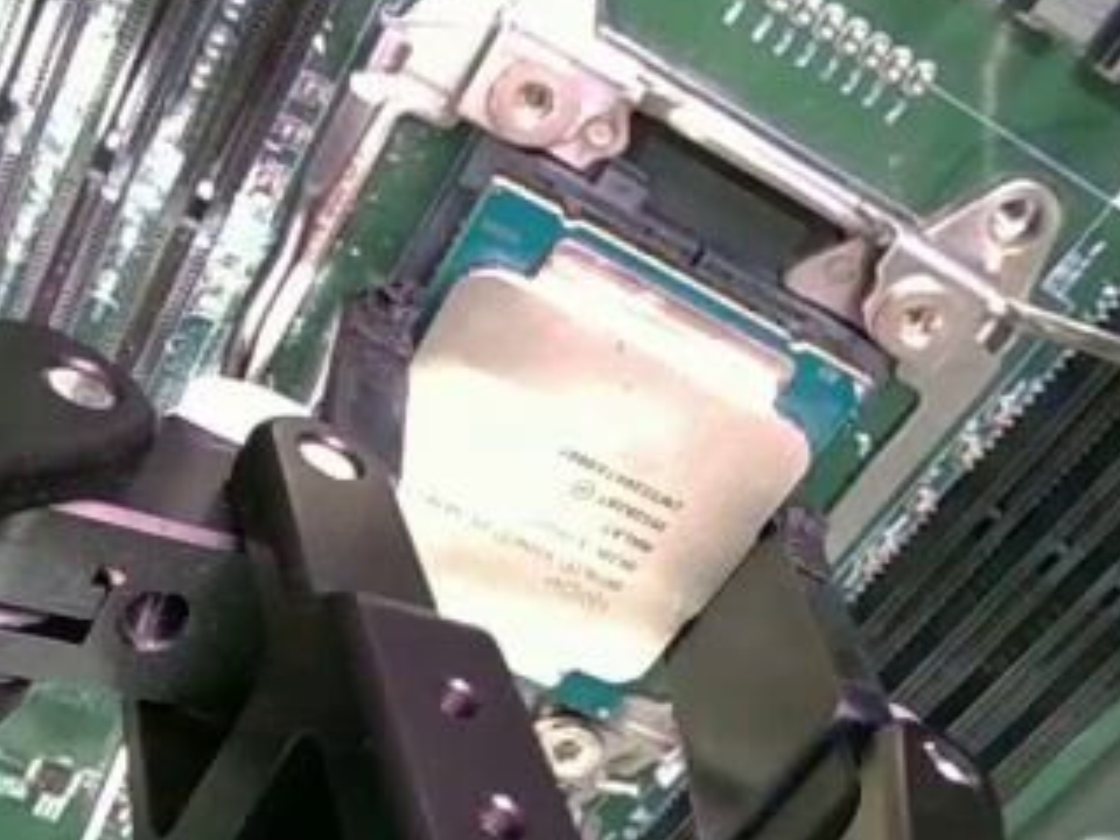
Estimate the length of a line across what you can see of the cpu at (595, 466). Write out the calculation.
Actual size ≈ 4.2 cm
Endpoints: (408, 366), (747, 548)
Size in the image = √((747 − 408)² + (548 − 366)²) = 385 px
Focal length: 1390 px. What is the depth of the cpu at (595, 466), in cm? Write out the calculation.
Depth = focal length × actual size ÷ size in the image = 1390 × 4.2 ÷ 385 = 15.2 cm
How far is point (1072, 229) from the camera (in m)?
0.144
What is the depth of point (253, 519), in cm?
10.8
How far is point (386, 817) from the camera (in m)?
0.076
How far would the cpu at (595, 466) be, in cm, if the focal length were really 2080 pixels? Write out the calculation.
Depth = focal length × actual size ÷ size in the image = 2080 × 4.2 ÷ 385 = 22.7 cm
